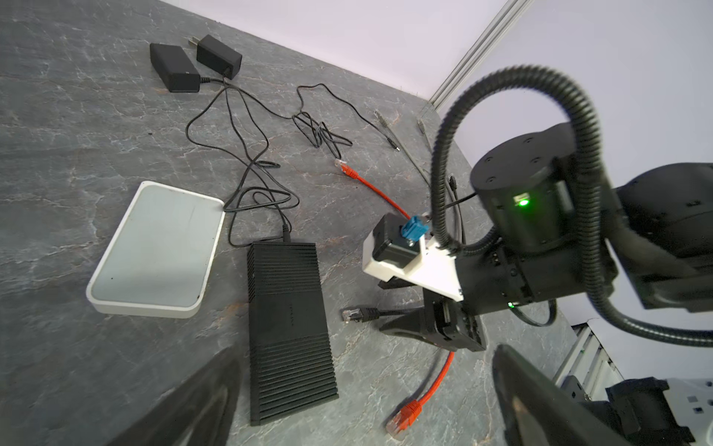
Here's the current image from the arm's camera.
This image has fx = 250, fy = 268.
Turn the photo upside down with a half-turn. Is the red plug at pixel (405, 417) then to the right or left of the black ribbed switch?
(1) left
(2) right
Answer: (1)
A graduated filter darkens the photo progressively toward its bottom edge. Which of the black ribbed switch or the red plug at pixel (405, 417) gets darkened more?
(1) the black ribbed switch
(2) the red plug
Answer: (2)
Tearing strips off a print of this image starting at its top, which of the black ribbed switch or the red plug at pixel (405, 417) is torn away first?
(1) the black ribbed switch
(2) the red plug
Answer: (1)
